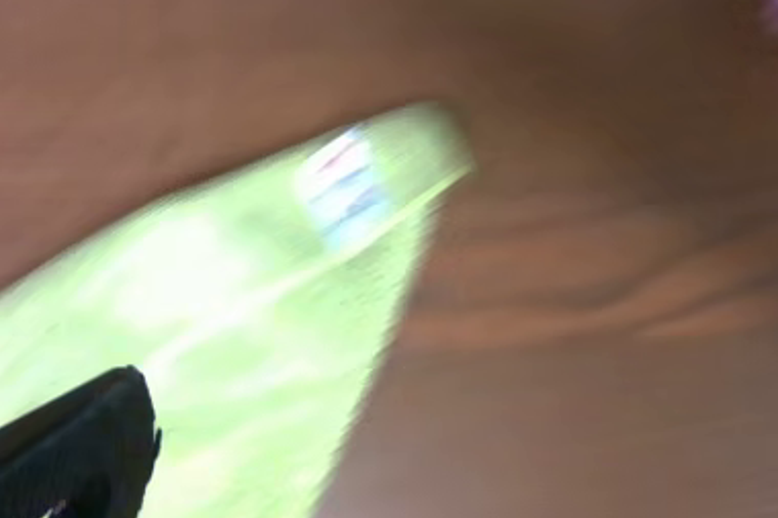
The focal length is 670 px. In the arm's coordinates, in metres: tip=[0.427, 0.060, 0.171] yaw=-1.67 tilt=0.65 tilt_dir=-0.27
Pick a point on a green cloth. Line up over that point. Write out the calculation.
Green cloth: at (232, 293)
Going straight down, the gripper lands at: (409, 356)
Offset right in the picture ≈ -0.072 m
Offset up in the picture ≈ 0.024 m
Picture right, in the arm's axes = (cos(yaw), sin(yaw)) = (cos(-1.67), sin(-1.67)) = (-0.099, -0.995)
Picture up, in the arm's axes = (-sin(yaw), cos(yaw)) = (0.995, -0.099)
Move = offset right * picture right + offset up * picture up = -0.072 * (-0.099, -0.995) + 0.024 * (0.995, -0.099) = (0.031, 0.069) m
Goal = tip + move = (0.427, 0.060) + (0.031, 0.069) = (0.458, 0.129) m
Distance to move = sqrt(0.031^2 + 0.069^2) = 0.076 m
Lined up to begin with (within 0.02 m)? 0.076 >= 0.02, so no
